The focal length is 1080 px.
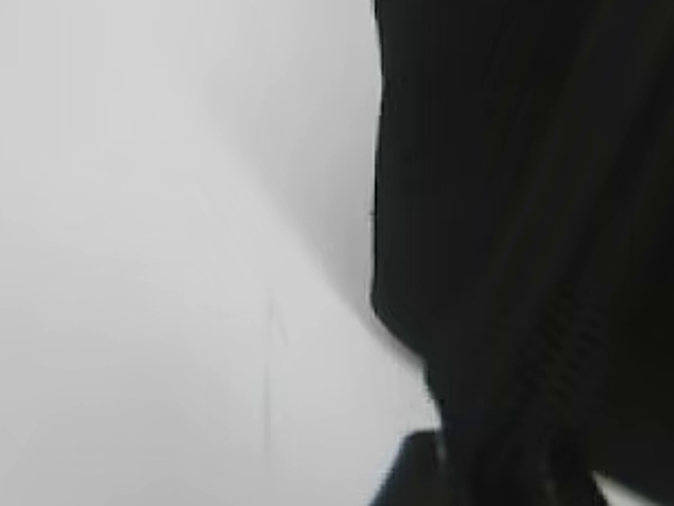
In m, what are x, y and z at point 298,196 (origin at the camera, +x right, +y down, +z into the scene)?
(-0.013, -0.020, 0.382)

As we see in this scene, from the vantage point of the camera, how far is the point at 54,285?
15.03 inches

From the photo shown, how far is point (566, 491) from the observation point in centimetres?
10.1

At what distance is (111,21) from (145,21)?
0.043 ft

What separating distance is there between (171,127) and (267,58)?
4.4cm

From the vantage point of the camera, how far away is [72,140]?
1.348ft

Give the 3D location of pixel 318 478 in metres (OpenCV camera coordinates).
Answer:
(-0.005, 0.067, 0.328)

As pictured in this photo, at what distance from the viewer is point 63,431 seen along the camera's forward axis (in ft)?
1.160

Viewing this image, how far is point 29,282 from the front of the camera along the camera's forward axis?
1.260 ft

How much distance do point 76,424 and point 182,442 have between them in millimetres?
35

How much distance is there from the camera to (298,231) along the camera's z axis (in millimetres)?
375

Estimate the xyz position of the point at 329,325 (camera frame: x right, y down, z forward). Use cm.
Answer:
(-0.2, 2.3, 35.4)

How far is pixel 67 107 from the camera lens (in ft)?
1.374

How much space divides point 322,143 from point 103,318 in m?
0.095

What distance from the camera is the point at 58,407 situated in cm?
35.8

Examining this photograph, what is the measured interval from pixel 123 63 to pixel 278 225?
0.099 metres

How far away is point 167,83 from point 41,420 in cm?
13.3

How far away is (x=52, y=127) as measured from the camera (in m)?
0.415
